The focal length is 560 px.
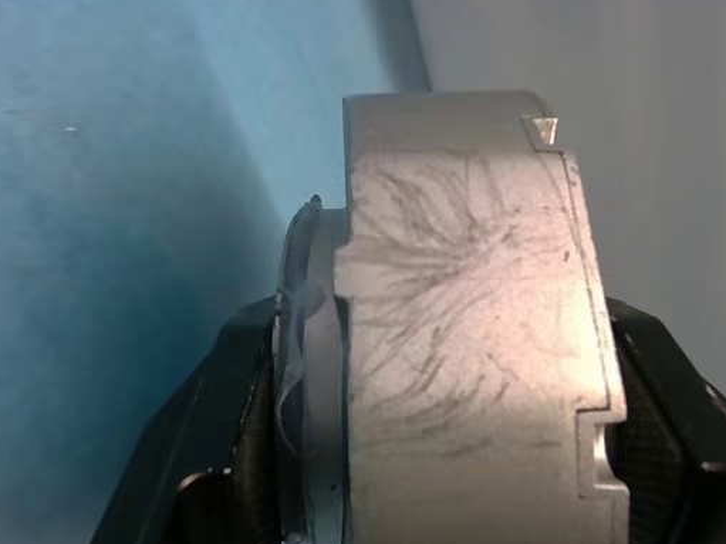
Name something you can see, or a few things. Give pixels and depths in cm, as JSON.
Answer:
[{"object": "motor housing", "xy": [463, 344], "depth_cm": 6.2}]

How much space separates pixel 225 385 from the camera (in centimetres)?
7.1

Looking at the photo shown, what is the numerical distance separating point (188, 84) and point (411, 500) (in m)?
0.13

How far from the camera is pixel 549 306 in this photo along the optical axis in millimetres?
64

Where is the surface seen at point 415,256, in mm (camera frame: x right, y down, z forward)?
(6, -2, 66)

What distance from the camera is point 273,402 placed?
0.07 meters

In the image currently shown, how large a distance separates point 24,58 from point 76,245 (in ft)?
0.12

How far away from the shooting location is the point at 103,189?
0.382ft

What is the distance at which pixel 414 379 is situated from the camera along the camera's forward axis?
62 millimetres

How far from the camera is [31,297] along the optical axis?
0.10 metres

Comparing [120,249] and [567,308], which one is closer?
[567,308]

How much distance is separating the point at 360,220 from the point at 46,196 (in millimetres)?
68

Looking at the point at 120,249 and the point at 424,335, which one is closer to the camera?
the point at 424,335

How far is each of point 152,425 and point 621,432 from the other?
0.06m

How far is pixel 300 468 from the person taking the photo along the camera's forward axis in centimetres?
7.3

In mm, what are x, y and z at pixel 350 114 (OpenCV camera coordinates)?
(-2, -22, 79)

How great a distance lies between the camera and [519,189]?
7.0 cm

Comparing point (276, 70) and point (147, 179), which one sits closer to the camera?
point (147, 179)
